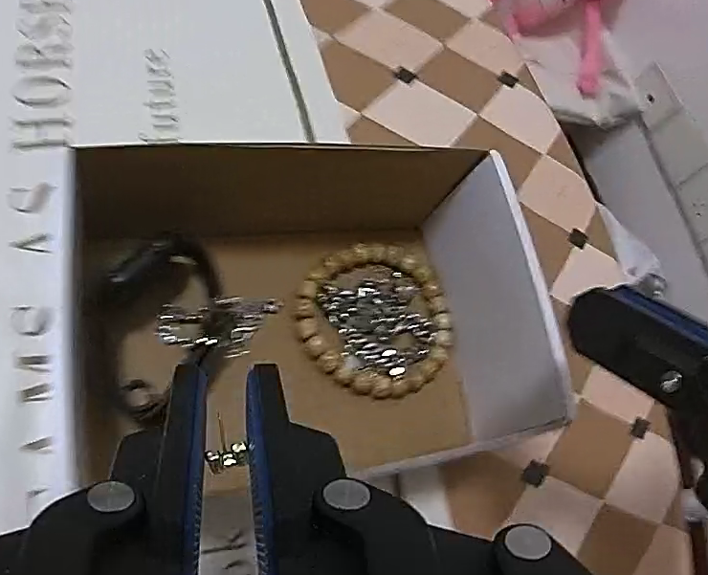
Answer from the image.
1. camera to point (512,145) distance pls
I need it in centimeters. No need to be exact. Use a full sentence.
Point (512,145) is at a depth of 36 centimeters.
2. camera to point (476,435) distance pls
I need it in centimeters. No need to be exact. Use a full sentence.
Point (476,435) is at a depth of 27 centimeters.
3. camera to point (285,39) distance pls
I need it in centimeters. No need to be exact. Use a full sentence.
Point (285,39) is at a depth of 33 centimeters.
